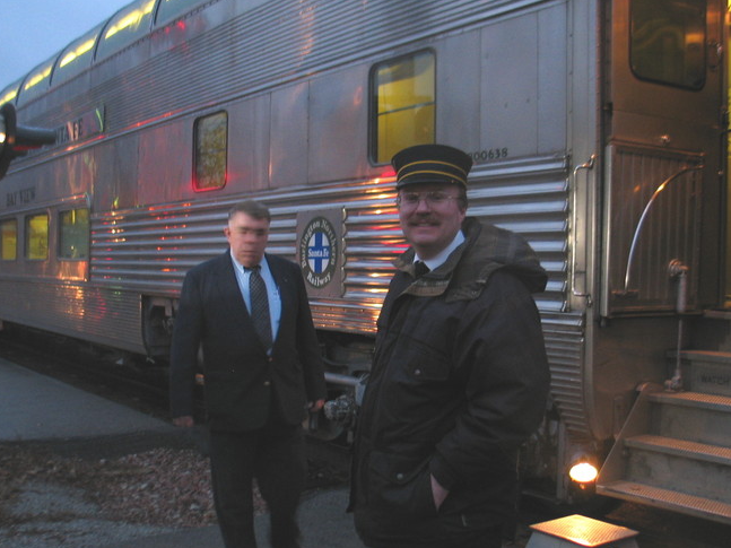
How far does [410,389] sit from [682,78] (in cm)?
321

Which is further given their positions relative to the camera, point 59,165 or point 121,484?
point 59,165

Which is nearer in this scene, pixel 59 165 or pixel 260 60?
pixel 260 60

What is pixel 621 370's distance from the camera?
4.05 metres

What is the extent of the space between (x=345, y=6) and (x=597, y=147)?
2.32m

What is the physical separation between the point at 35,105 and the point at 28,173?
93 cm

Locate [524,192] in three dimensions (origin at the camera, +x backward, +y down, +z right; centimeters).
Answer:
(-421, -41, 81)

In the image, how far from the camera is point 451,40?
15.3 ft

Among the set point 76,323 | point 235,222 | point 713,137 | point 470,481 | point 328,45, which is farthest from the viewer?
point 76,323

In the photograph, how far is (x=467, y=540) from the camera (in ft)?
6.88

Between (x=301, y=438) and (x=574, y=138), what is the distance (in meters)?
1.95

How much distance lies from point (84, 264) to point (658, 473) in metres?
7.18

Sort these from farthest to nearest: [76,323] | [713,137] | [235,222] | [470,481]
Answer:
[76,323]
[713,137]
[235,222]
[470,481]

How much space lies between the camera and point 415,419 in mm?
2117

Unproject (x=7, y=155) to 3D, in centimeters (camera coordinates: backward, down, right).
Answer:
(-580, -83, -250)

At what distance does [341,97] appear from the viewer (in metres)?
5.45

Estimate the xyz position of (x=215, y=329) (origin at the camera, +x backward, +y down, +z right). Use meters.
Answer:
(-3.71, 0.25, -0.67)

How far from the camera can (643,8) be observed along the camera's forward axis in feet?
14.0

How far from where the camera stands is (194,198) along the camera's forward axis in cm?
707

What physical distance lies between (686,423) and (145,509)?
309cm

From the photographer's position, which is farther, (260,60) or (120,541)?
(260,60)

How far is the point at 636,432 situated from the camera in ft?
13.4

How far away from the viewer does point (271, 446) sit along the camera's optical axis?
3.84 m
